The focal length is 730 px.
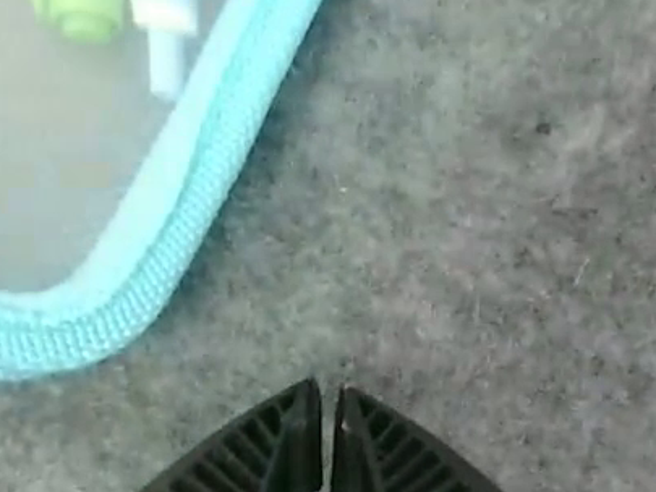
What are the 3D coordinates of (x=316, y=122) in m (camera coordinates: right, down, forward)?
(-0.002, -0.024, 0.143)

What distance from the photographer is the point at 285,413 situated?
0.397 feet

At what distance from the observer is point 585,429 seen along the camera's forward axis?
0.139 m

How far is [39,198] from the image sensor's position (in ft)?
0.449

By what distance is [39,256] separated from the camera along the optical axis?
0.136 m

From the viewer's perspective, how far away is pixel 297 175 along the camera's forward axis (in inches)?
5.57

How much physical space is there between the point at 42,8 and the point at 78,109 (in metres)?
0.020

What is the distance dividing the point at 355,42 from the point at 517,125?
1.42 inches

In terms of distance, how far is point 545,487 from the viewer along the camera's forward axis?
0.137 metres

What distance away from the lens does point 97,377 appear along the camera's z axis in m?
0.134

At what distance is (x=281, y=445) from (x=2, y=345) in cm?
5.1

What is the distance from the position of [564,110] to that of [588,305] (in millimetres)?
40

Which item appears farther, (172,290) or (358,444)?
(172,290)

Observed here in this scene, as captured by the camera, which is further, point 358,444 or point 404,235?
point 404,235

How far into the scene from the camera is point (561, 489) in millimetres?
137

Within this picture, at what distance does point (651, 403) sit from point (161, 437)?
3.74 inches

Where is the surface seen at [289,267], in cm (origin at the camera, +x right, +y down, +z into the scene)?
(-0.7, 0.4, 13.9)

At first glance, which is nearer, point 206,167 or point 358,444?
point 358,444

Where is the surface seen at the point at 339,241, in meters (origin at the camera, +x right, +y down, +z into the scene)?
(0.002, -0.001, 0.140)

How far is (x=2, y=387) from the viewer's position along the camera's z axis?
0.133 m

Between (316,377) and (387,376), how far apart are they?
1.4 centimetres
